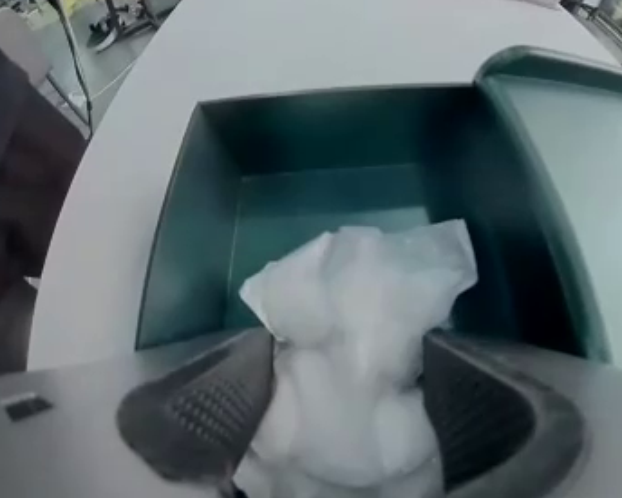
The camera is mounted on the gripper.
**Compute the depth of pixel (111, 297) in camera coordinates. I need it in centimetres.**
~14.6 centimetres.

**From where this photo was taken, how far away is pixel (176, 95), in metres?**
~0.200 metres.

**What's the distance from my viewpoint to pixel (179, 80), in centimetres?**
~20.7 centimetres.

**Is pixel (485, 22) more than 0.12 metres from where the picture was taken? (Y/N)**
Y.

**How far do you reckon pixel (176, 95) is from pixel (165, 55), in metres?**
~0.083 metres.

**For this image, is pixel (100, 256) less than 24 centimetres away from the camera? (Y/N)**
Y.

